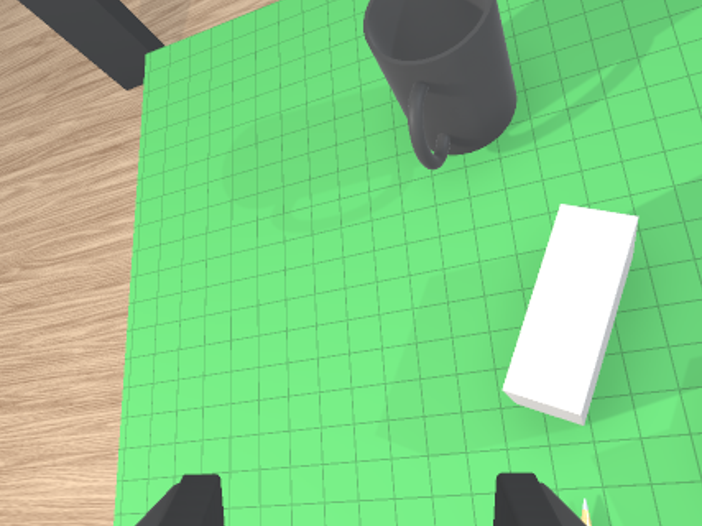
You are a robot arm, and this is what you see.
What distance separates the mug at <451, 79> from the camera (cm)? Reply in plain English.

The camera sees the mug at <451, 79> at a depth of 37.5 cm.

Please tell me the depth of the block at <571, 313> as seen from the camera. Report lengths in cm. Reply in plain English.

The range from the camera to the block at <571, 313> is 32.3 cm.

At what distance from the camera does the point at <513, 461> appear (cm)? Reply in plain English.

Seen from the camera, the point at <513, 461> lies at a depth of 36.8 cm.

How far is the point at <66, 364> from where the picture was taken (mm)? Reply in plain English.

In this image, the depth of the point at <66, 364> is roughly 1571 mm.

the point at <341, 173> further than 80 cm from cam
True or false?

false

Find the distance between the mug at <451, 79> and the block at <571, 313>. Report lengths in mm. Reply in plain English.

The real-world distance between the mug at <451, 79> and the block at <571, 313> is approximately 162 mm.

